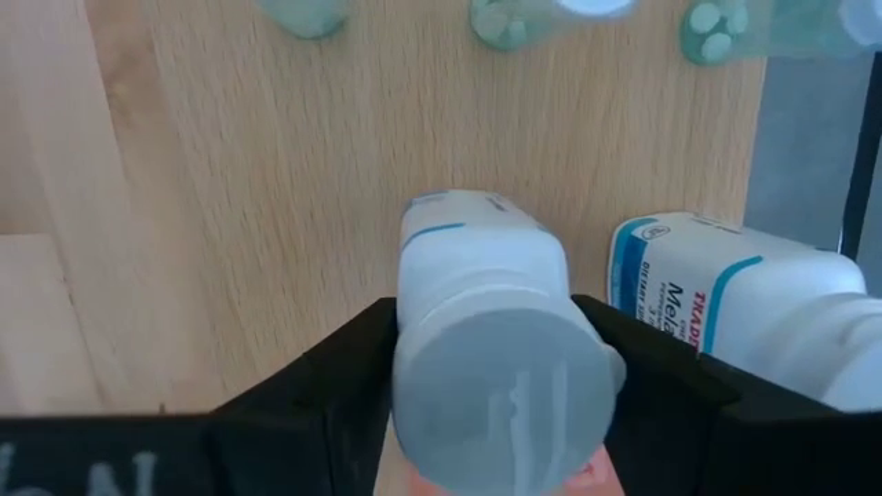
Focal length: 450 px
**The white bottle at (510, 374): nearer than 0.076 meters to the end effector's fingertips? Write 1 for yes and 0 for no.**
1

